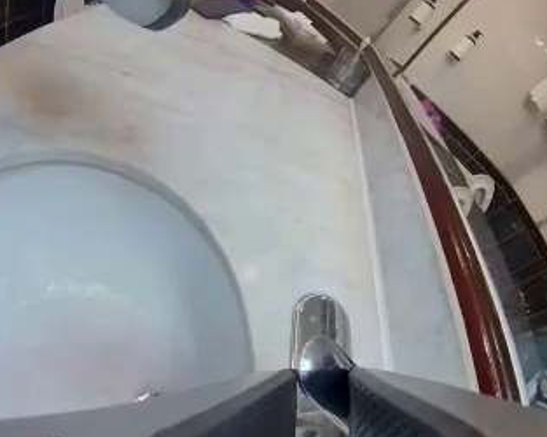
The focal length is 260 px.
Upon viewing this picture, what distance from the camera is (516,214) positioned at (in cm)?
121.1

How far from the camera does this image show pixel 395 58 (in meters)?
1.062

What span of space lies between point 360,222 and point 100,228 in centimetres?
31.9

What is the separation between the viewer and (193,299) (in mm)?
213

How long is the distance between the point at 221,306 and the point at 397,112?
44.9cm

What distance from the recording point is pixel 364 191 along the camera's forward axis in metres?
0.431

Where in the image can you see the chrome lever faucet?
(315, 345)

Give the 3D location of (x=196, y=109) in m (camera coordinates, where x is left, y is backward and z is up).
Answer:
(0.109, -0.359, 0.151)

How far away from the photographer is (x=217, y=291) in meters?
0.226

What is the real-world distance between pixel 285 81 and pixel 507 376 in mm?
627

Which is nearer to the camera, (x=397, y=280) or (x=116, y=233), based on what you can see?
(x=116, y=233)

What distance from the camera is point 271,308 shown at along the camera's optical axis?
23.6 centimetres

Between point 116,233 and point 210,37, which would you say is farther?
point 210,37

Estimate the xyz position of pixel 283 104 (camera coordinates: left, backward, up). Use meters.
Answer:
(-0.015, -0.489, 0.219)

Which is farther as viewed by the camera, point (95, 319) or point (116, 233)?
point (116, 233)

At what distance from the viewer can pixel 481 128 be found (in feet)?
3.706

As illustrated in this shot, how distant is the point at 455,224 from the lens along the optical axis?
243 mm

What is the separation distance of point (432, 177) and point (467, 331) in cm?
20.1
